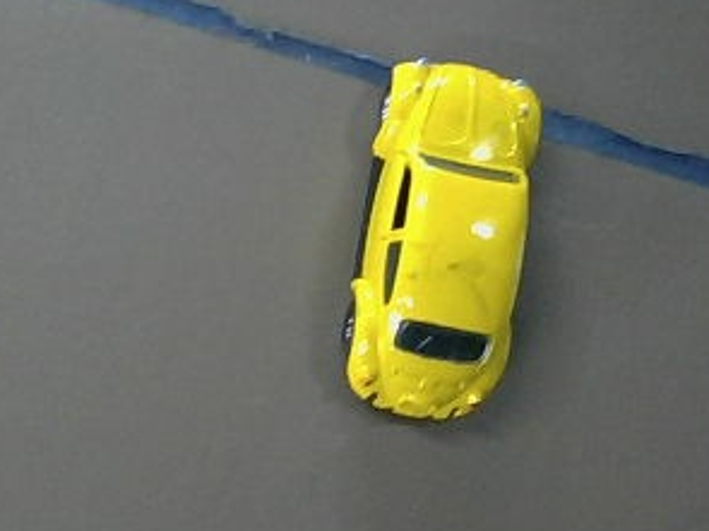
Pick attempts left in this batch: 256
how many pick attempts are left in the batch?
256 pick attempts
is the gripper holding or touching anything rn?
Nothing that I can see
Need to know the nearer one: the point at (455, 239) or the point at (688, 3). Use a full sentence.
Of the two, the point at (455, 239) and the point at (688, 3), the one nearest the camera is the point at (455, 239).
In this picture, how far from the camera is the point at (383, 159)? Use a full sentence.
The estimated depth of the point at (383, 159) from the camera is 13.7 inches.
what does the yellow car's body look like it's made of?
Shiny painted metal or hard plastic
what depth is the car @ (445, 241) at
Use a full sentence.
The depth of the car @ (445, 241) is 12.5 inches.
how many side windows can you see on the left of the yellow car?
Two
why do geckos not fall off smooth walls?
Their toe pads are covered in tiny hairs that cling to surfaces.
